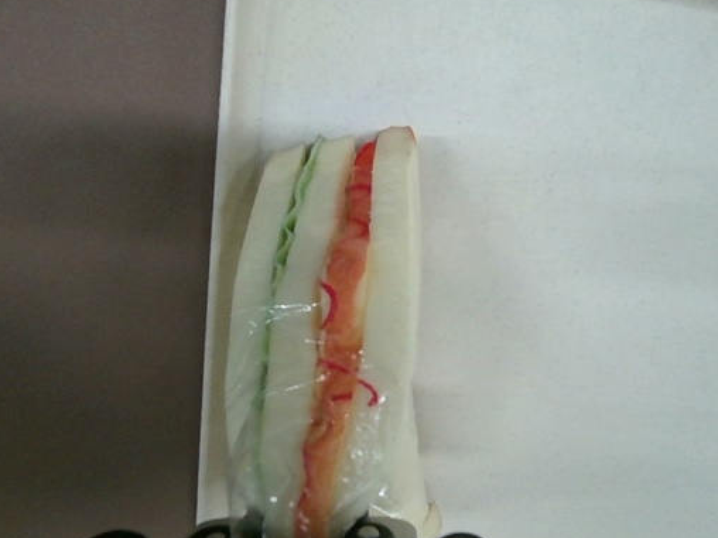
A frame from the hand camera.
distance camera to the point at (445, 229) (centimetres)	19
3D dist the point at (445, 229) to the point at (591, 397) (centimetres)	9
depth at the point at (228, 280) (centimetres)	20
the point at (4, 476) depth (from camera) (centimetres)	23
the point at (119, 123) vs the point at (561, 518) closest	point at (119, 123)
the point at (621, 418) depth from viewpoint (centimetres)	21
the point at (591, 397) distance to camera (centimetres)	21
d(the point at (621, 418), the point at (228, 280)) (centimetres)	16
